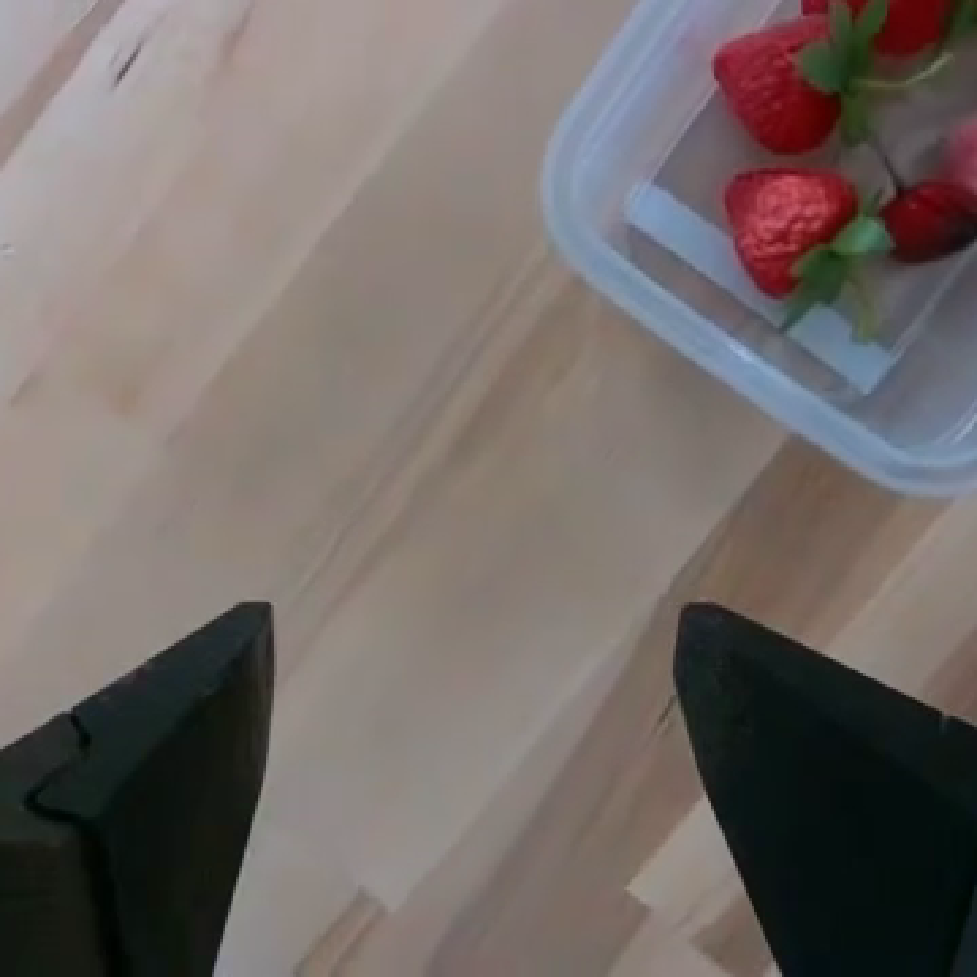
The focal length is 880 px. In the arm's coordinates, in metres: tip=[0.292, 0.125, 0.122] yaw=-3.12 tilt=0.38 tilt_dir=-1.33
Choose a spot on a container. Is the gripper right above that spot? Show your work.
Container: pixel (894, 408)
Where the gripper would land: (496, 577)
Offset right in the picture ≈ 0.107 m
Offset up in the picture ≈ 0.046 m
Picture right, in the arm's axes = (cos(yaw), sin(yaw)) = (cos(-3.12), sin(-3.12)) = (-1.000, -0.022)
Picture up, in the arm's axes = (-sin(yaw), cos(yaw)) = (0.022, -1.000)
Move = offset right × picture right + offset up × picture up = 0.107 × (-1.000, -0.022) + 0.046 × (0.022, -1.000) = (-0.106, -0.048) m
Target = tip + move = (0.292, 0.125) + (-0.106, -0.048) = (0.186, 0.077) m
Length of the move = √((-0.106)² + (-0.048)²) = 0.116 m
Lined up (within 0.02 m)? 0.116 ≥ 0.02, so no
